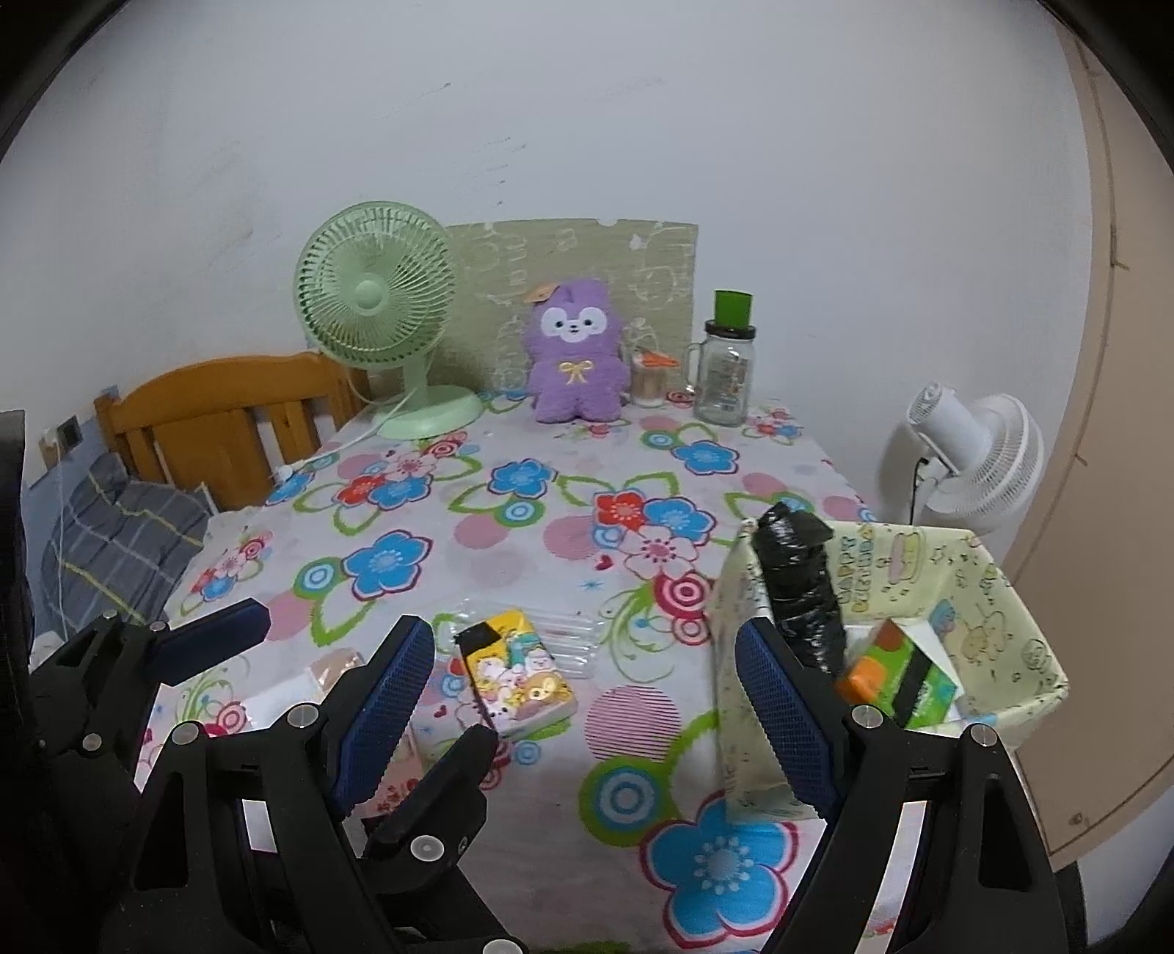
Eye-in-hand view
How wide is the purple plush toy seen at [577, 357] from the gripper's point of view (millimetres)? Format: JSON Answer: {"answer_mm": 127}
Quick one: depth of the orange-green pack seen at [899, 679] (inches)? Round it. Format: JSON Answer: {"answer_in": 7}
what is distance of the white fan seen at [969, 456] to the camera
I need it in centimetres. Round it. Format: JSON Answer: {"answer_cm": 56}
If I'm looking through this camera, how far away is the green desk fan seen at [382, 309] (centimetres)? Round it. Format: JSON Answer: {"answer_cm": 45}
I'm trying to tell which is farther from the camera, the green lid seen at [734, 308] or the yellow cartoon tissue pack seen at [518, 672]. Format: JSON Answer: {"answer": "green lid"}
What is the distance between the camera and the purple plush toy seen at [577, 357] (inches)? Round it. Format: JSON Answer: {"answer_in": 23}
